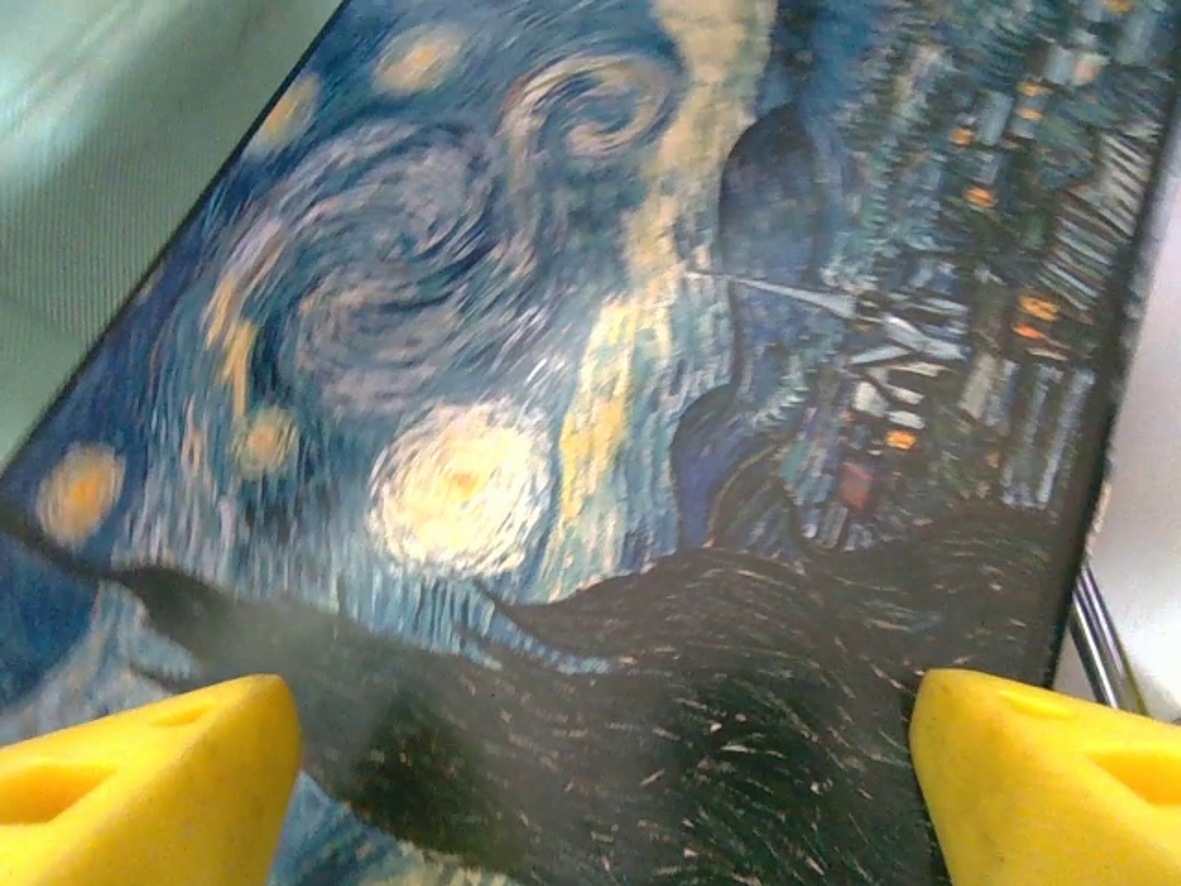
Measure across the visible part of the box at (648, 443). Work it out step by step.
Real size ~ 18.9 cm
Edge pixels: (23, 443), (1108, 443)
Size in the image = 1108 - 23 = 1085 px
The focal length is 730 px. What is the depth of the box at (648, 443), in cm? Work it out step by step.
Distance = focal length * real size / size in the image = 730 * 18.9 / 1085 = 12.7 cm
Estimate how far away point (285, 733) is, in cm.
9.3
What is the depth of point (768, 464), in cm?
11.3
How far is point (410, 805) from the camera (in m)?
0.104
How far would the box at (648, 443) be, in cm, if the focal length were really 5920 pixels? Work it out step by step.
Distance = focal length * real size / size in the image = 5920 * 18.9 / 1085 = 103.1 cm
